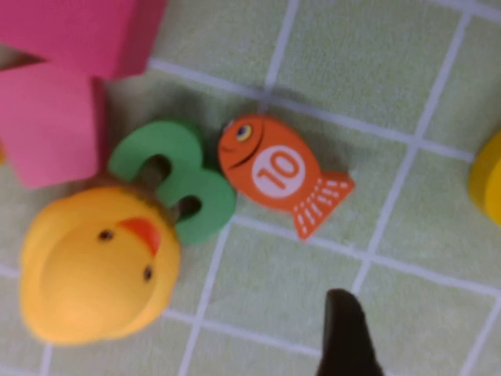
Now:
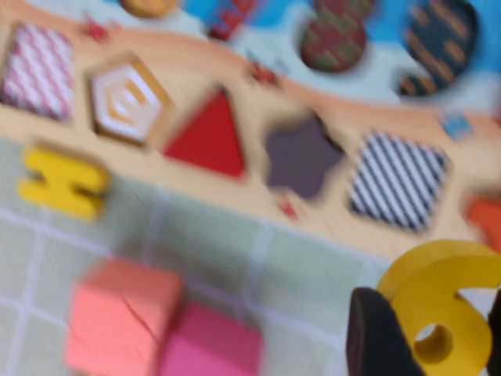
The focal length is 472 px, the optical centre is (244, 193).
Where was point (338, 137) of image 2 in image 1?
out of view
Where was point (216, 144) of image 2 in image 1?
out of view
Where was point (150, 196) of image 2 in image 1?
out of view
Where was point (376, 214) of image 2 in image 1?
out of view
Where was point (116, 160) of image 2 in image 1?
out of view
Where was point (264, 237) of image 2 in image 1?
out of view
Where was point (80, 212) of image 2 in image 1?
out of view
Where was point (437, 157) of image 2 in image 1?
out of view
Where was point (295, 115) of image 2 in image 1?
out of view
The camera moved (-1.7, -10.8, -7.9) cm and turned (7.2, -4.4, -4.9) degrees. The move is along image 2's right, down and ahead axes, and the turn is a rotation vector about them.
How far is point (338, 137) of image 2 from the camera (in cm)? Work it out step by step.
In image 1: out of view, so can't triangulate
Estimated depth ~ 19.8 cm
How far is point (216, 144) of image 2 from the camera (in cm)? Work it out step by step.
In image 1: out of view, so can't triangulate
Estimated depth ~ 19.7 cm
